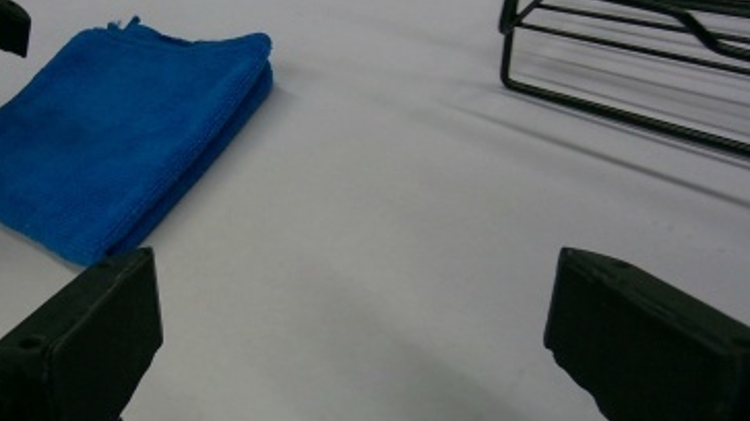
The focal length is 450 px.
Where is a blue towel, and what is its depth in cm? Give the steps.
Pixel: (79, 164)
Edges: (2, 222), (237, 37)
Size in pixels = √((237 − 2)² + (222 − 37)²) = 299 px
Physical size ≈ 16.1 cm
Depth = focal length × physical size ÷ size in pixels = 450 × 16.1 ÷ 299 = 24.2 cm
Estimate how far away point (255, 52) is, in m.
0.250
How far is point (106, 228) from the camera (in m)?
0.197
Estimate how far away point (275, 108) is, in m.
0.249
